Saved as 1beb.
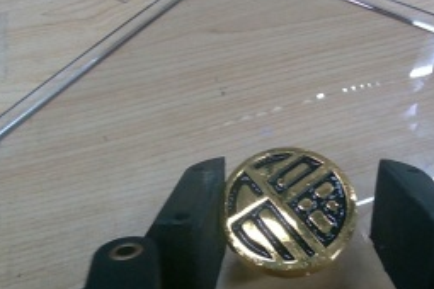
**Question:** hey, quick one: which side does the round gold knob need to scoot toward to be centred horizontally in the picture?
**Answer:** Left

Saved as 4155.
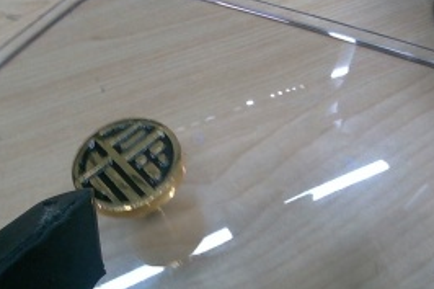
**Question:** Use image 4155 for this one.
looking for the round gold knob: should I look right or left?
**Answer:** Left

